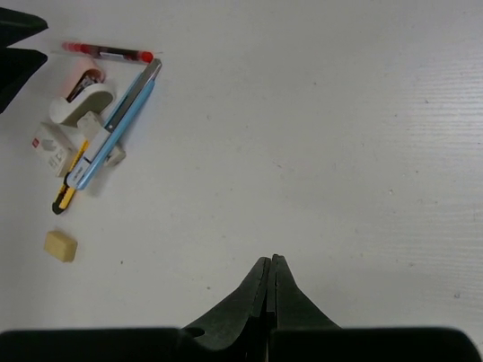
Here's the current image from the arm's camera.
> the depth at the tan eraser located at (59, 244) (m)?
about 0.363 metres
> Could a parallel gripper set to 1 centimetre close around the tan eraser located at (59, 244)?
nope
